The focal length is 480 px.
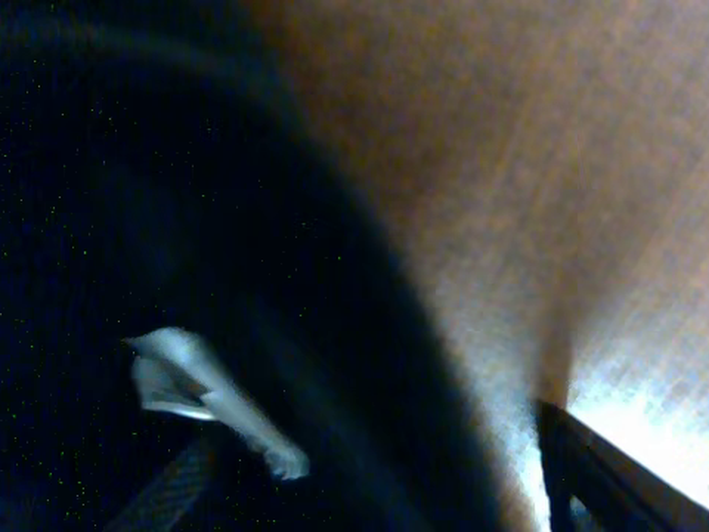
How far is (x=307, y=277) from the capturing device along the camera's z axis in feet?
0.27

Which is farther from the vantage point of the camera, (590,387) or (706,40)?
(590,387)

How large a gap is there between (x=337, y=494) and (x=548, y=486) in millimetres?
41

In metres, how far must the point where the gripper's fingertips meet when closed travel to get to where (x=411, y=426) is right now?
0.006

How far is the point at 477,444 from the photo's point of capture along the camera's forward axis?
0.10m

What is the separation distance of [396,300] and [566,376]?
0.04 meters

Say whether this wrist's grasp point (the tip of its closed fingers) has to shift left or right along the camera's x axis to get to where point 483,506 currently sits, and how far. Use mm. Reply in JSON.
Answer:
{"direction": "right", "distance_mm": 22}

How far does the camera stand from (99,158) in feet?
0.25

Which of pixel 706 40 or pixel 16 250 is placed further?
pixel 16 250

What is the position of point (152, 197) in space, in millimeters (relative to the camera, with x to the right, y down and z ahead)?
(-32, -11, 79)

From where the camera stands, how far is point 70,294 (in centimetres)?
8.3

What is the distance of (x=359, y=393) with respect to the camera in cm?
9.0

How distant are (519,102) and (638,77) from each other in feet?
0.05

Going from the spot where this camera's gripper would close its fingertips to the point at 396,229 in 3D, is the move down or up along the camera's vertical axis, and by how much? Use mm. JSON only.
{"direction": "up", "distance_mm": 40}

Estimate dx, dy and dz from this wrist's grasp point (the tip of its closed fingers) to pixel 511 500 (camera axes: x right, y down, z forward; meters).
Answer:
(0.030, 0.020, 0.012)

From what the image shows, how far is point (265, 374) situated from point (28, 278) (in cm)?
4.2

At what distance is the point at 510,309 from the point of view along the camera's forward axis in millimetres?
87

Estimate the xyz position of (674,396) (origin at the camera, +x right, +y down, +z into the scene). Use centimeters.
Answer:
(5.9, 2.4, 8.4)

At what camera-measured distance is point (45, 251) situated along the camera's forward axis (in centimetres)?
8.1

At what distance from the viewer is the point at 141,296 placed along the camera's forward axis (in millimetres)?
83

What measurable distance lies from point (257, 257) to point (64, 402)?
0.143 ft

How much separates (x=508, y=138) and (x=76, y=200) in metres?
0.07

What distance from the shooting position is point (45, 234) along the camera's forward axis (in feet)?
0.26

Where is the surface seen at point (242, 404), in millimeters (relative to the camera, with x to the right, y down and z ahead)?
(-20, 25, 88)

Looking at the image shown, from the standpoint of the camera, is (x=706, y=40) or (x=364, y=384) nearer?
(x=706, y=40)
